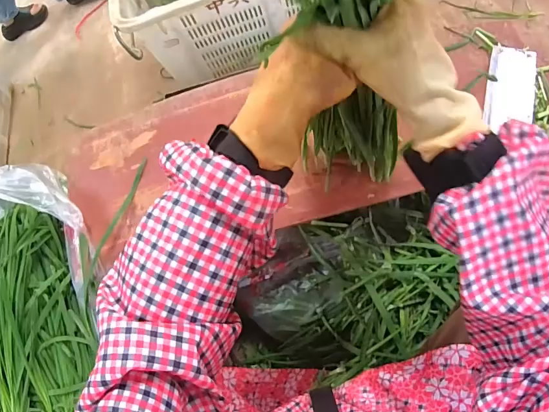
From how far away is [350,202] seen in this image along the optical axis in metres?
0.559

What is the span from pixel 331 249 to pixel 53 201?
0.466m

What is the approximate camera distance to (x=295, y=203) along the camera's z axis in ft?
1.893

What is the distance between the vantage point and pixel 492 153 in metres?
0.252

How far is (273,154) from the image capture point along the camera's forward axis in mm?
293

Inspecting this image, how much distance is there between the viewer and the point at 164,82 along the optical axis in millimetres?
1106

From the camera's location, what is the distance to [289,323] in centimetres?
73.0

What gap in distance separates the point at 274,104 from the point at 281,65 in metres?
0.035

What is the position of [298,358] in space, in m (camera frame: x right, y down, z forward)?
(0.047, 0.300, 0.743)

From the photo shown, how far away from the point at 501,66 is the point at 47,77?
1393mm

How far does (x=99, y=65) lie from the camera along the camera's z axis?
1.174 meters

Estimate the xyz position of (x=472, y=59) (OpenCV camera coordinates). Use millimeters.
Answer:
(331, -250, 579)

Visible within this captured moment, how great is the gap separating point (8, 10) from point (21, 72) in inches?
11.61

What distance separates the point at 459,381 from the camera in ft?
1.260

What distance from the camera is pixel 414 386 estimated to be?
412 millimetres

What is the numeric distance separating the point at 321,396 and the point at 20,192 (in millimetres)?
550

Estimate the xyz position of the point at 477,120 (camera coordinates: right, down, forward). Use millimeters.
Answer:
(143, -62, 252)
